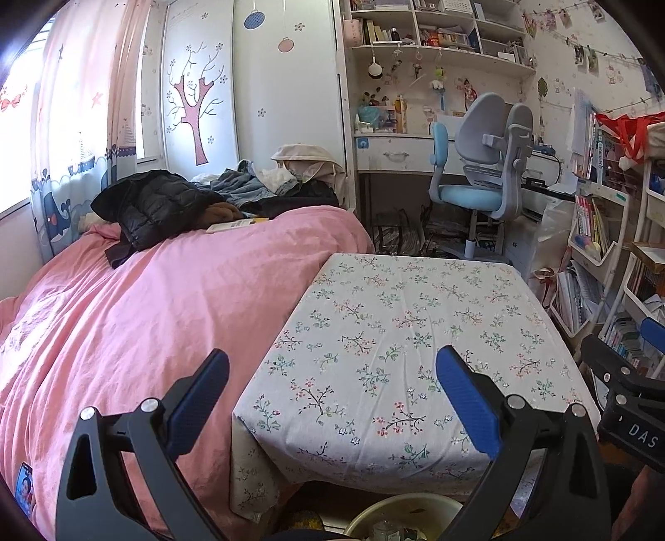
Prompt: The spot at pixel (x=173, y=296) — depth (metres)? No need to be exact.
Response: 0.42 metres

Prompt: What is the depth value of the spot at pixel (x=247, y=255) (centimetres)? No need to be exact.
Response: 56 centimetres

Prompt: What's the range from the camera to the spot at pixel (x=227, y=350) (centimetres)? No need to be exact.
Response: 34 centimetres

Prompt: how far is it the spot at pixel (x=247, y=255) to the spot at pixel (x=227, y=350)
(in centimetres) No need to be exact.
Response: 28 centimetres

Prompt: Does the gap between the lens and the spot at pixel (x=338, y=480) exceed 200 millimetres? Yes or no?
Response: yes

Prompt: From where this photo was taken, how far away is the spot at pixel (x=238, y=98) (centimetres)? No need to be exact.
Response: 113 centimetres

